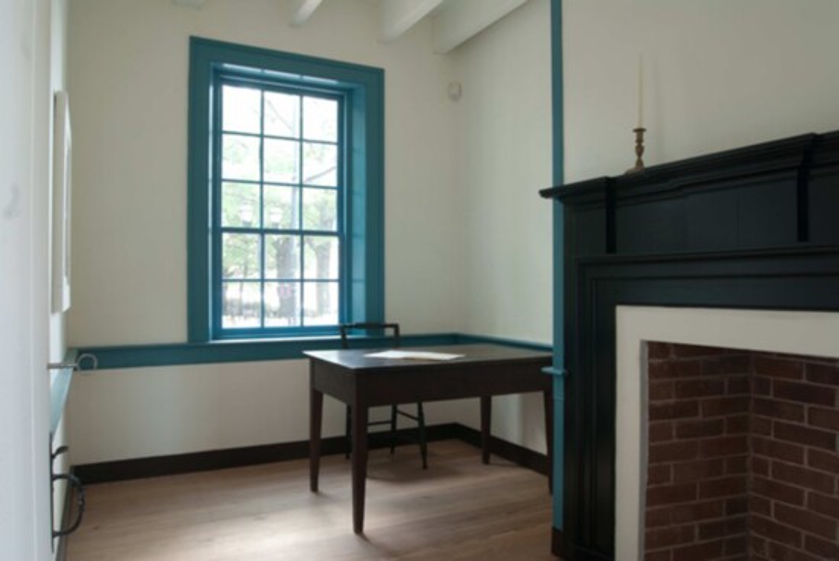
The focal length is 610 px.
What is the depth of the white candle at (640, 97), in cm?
238.3
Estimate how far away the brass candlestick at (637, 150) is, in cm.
230.1
